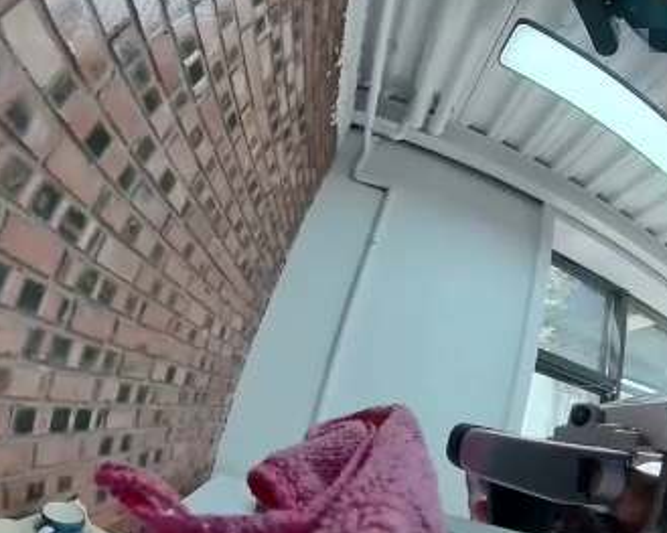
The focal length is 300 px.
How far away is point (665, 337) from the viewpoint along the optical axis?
1713 millimetres

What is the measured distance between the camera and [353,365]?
1.362 metres

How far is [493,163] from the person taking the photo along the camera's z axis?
5.659ft

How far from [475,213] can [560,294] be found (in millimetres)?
925

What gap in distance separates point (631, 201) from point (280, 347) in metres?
2.439

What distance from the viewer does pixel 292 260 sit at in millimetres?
1610

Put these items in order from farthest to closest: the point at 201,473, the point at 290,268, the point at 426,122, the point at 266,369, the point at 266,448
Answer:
1. the point at 426,122
2. the point at 290,268
3. the point at 266,369
4. the point at 266,448
5. the point at 201,473

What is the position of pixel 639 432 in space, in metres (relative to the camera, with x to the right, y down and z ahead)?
(0.186, 0.091, 0.108)

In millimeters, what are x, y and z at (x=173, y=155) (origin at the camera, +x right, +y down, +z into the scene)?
(-333, -240, 650)

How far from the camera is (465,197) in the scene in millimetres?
1771

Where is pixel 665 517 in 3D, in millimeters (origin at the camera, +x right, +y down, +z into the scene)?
(181, 128, 65)

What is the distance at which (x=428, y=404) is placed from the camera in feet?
4.170

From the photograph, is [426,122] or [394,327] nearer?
[394,327]

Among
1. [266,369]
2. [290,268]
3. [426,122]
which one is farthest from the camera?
[426,122]

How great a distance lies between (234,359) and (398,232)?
3.393ft

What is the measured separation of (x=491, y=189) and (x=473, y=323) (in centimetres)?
91.3

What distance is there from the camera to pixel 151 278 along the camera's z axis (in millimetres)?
681

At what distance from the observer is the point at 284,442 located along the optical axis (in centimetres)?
122.4

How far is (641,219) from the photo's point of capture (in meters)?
1.598

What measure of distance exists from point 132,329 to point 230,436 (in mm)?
857

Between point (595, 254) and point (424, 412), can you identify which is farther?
point (595, 254)

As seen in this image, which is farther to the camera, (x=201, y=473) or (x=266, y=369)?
(x=266, y=369)

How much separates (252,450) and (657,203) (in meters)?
2.897
